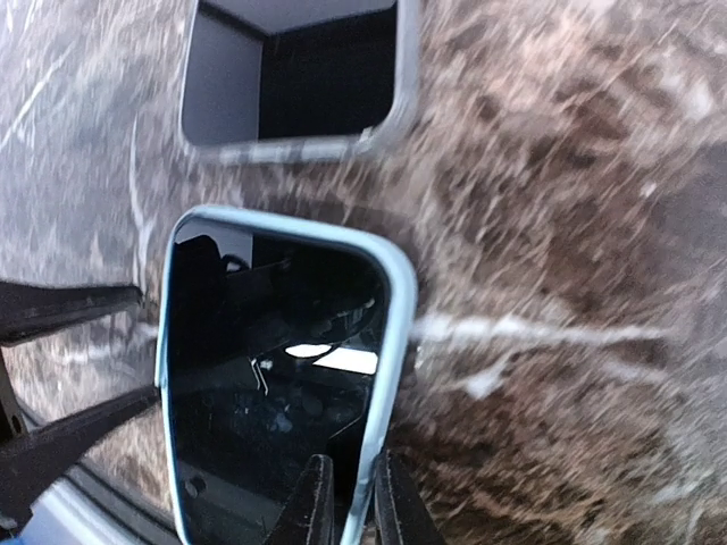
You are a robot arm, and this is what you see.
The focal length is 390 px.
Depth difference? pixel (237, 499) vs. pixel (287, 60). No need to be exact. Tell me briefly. Something like 2 centimeters.
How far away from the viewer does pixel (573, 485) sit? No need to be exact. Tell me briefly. 8 centimeters or so.
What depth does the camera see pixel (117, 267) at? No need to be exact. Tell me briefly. 14 centimeters from the camera.
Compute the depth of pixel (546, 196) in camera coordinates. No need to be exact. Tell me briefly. Looks like 8 centimeters.
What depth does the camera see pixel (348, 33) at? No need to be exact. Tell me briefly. 8 centimeters, roughly.
